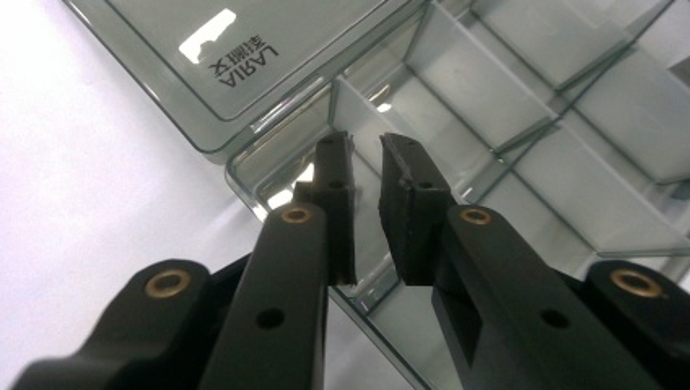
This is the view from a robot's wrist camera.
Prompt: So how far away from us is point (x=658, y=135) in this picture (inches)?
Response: 6.0 in

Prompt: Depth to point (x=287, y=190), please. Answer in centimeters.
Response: 15.1 cm

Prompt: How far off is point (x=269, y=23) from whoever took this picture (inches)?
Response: 5.9 in

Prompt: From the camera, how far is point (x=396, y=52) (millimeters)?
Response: 167 mm

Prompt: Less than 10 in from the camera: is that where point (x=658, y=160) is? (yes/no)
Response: yes

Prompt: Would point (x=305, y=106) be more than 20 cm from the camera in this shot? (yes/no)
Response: no

